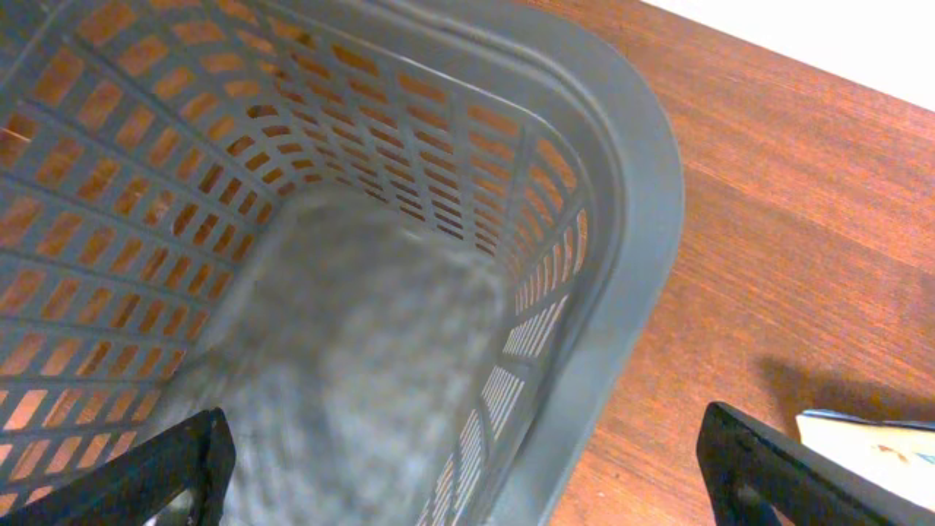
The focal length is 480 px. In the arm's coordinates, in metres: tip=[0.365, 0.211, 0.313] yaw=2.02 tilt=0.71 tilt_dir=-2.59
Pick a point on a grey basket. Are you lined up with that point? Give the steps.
Grey basket: pixel (193, 108)
Spot straight below the gripper: (500, 396)
Gap right in the image ≈ -0.195 m
Gap up in the image ≈ 0.182 m
Image right, in the arm's axes = (cos(yaw), sin(yaw)) = (cos(2.02), sin(2.02)) = (-0.434, 0.901)
Image up, in the arm's axes = (-sin(yaw), cos(yaw)) = (-0.901, -0.434)
Move = gap right × image right + gap up × image up = -0.195 × (-0.434, 0.901) + 0.182 × (-0.901, -0.434) = (-0.079, -0.255) m
New position = tip + move = (0.365, 0.211) + (-0.079, -0.255) = (0.286, -0.044) m
Length of the move = √((-0.079)² + (-0.255)²) = 0.267 m
Lined up (within 0.02 m)? 0.267 ≥ 0.02, so no
